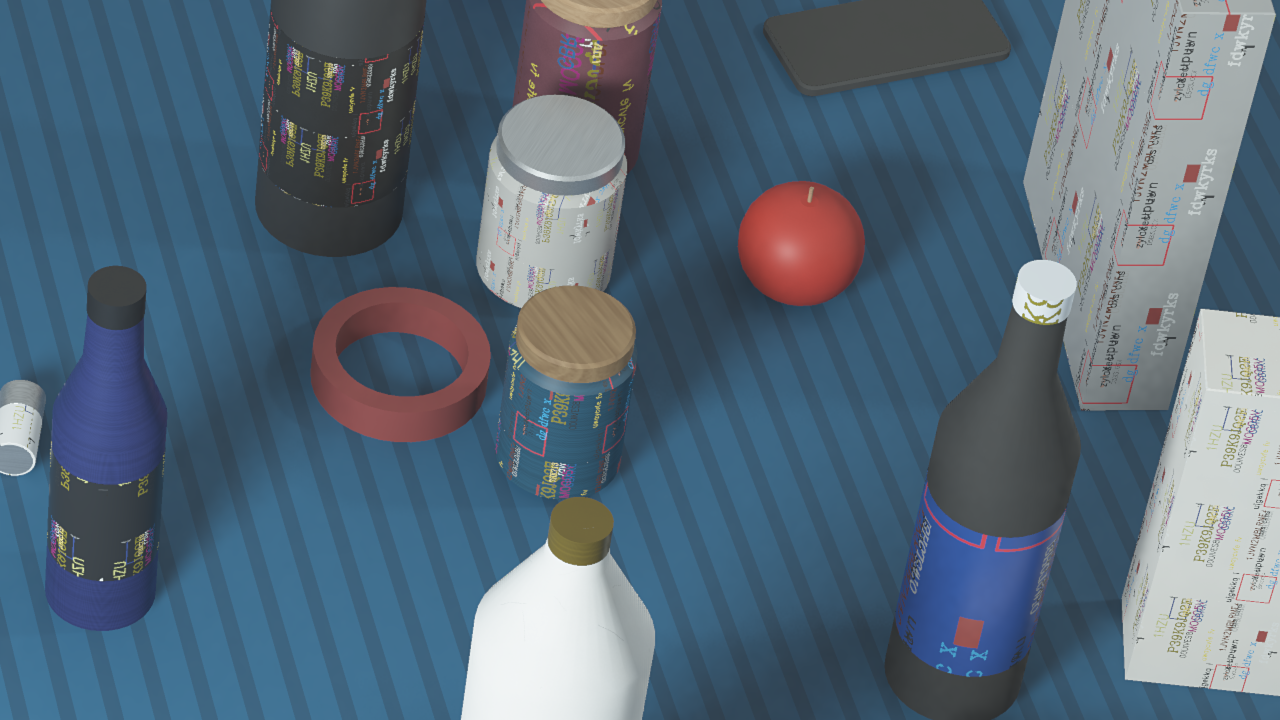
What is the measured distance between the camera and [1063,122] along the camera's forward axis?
287.7 cm

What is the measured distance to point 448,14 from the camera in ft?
9.92

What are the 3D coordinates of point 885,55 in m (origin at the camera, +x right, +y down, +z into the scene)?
(0.153, -0.189, 3.032)

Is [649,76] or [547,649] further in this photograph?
[649,76]

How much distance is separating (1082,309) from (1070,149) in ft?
0.32

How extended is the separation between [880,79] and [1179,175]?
0.35 metres

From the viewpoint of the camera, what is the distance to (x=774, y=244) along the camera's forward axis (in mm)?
2830

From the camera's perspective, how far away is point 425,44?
9.849 ft

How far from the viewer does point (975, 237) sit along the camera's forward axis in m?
2.94

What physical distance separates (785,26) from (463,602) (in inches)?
20.96

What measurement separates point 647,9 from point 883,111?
22.7cm

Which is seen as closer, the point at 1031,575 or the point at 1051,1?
the point at 1031,575

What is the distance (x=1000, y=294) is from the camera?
114.26 inches

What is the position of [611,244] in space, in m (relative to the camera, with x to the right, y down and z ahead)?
(-0.017, -0.067, 2.831)

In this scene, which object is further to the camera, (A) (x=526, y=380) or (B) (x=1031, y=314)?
(A) (x=526, y=380)

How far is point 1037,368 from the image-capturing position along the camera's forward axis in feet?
8.19

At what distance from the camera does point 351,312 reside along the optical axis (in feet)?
9.16
